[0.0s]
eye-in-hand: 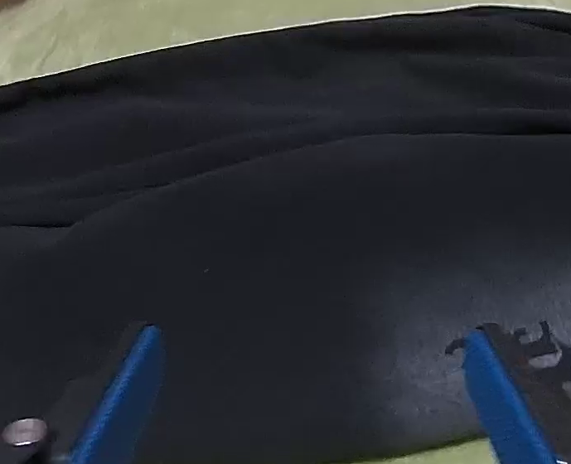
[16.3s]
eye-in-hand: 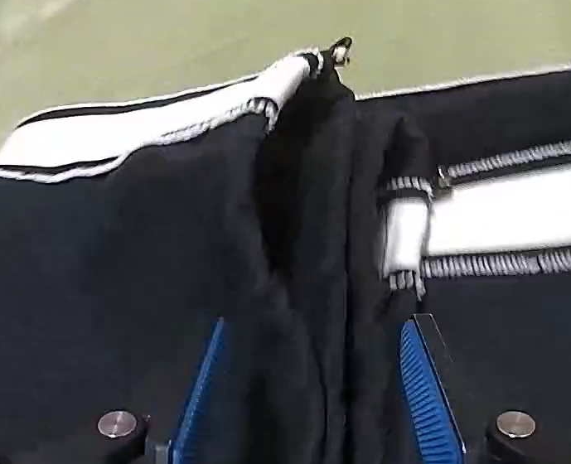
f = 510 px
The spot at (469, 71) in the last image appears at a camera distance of 242 millimeters.
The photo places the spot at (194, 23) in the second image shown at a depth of 373 millimeters.
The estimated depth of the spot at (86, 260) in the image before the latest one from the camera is 325 millimeters.
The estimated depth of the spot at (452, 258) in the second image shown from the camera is 167 millimeters.
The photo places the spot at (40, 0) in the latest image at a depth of 595 millimeters.
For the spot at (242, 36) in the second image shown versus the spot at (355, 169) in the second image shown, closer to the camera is the spot at (355, 169) in the second image shown.
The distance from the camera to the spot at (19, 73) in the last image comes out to 464 millimeters.
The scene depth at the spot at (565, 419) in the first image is 75 millimeters.
